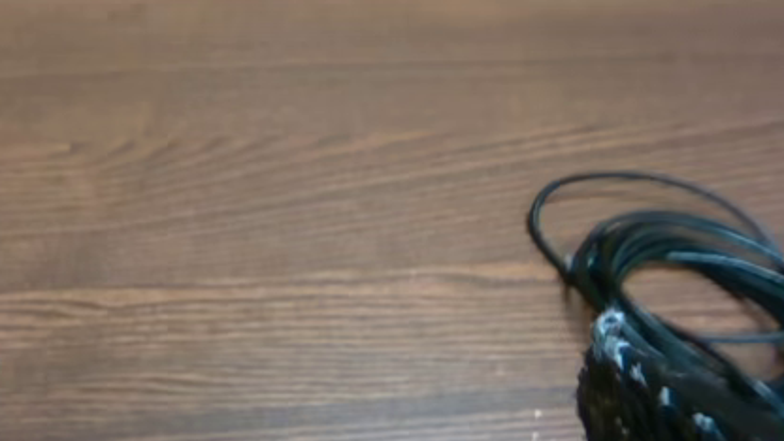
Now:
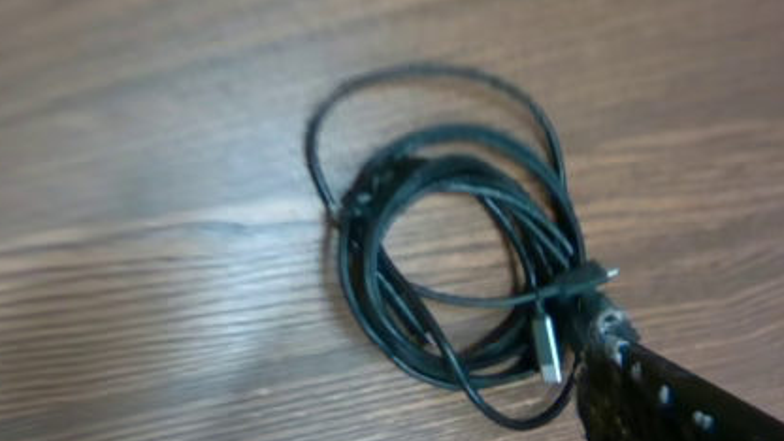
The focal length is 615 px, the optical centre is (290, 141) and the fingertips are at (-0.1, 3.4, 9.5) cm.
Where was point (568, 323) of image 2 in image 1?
out of view
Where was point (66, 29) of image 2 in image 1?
[332, 156]
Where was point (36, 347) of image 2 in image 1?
[317, 352]
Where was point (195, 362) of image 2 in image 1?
[461, 379]
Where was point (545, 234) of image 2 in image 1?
out of view
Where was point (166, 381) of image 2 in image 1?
[437, 392]
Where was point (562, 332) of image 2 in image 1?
out of view
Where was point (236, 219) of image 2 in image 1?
[481, 274]
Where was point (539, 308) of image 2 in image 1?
out of view
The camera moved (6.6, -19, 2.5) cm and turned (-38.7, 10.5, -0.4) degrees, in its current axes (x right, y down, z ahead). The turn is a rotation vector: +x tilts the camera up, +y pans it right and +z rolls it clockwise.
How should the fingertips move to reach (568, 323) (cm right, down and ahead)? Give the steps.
In image 1: out of view, so can't triangulate
Estimated depth: about 28.6 cm
Right of the camera: about 13.1 cm
Down from the camera: about 8.6 cm
Offset = (right, down, depth) - fingertips = (13.1, 8.6, 28.6) - (-0.1, 3.4, 9.5) = (13.2, 5.2, 19.1) cm
If I closed now, would that point be between the fingertips? no
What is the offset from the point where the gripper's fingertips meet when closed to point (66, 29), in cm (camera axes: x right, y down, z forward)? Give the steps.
In image 1: (332, 156)
Lens distortion: small
Corrected for the turn = (332, 156) rotated by (38.7, -10.5, 0.4) degrees = (212, -330)
Parallax in y = -330 - 29 = -359 px
Pixels from centre = -330 - 141 = -471 px
Depth = (focal length * move down - pixels from centre * move ahead) / parallax = (615 * (-19) - (-471) * 2.5) / (-359) = (-11685 - (-1177.5)) / (-359) = -10507.5 / (-359) = 29.3 cm
Right of the camera = (x - centre x) * depth / focal length = (66 - 290) * 29.3 / 615 = -10.7 cm
Down from the camera = (y - centre y) * depth / focal length = (29 - 141) * 29.3 / 615 = -5.3 cm
Offset = (right, down, depth) - fingertips = (-10.7, -5.3, 29.3) - (-0.1, 3.4, 9.5) = (-10.6, -8.7, 19.8) cm
If I closed now, would that point be between the fingertips? no
